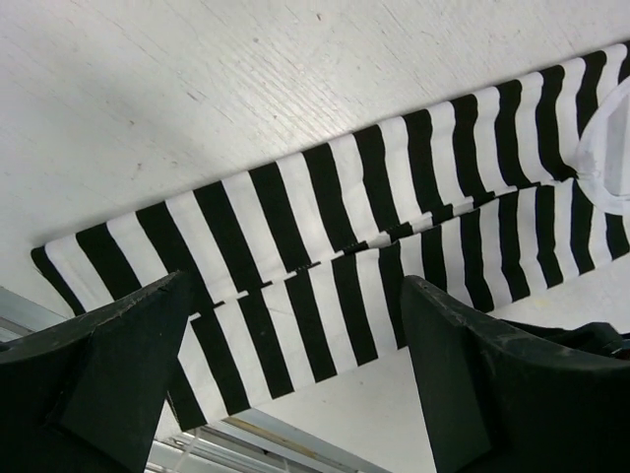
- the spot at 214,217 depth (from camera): 26.8 cm
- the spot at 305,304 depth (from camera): 31.0 cm
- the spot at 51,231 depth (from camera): 24.6 cm
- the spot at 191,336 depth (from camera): 29.4 cm
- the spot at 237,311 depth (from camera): 29.8 cm
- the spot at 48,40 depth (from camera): 21.3 cm
